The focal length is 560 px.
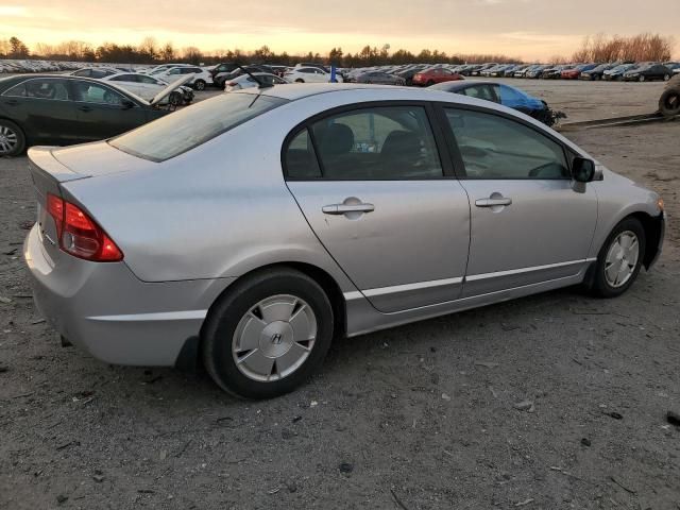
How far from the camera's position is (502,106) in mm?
3814

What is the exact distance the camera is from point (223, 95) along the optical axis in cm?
372

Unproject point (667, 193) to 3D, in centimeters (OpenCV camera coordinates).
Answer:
(514, -96, 880)

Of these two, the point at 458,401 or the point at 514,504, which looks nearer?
the point at 514,504

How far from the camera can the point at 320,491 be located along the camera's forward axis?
2379 millimetres

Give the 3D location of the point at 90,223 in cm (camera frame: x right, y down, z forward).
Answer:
(-109, -14, 245)

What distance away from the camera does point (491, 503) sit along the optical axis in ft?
7.69

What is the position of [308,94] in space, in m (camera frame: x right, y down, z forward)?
(-0.18, -0.92, 3.20)

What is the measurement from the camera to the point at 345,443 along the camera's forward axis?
8.83 feet

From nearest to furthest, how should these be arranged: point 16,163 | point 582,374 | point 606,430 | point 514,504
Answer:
point 514,504
point 606,430
point 582,374
point 16,163

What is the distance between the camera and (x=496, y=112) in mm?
3715

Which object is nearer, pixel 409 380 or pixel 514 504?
pixel 514 504

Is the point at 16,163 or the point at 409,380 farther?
the point at 16,163

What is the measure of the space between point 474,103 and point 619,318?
6.56ft

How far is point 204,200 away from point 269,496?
4.39ft

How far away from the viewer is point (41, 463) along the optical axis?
8.06 feet

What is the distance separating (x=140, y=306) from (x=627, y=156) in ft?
41.8

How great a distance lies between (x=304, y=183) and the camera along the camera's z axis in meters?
2.89

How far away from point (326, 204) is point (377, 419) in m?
1.14

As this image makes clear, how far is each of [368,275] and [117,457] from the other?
1.53 metres

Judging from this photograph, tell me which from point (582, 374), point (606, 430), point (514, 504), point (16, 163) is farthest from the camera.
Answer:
point (16, 163)

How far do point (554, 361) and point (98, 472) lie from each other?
8.71 ft

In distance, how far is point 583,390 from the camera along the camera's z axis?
3219 mm
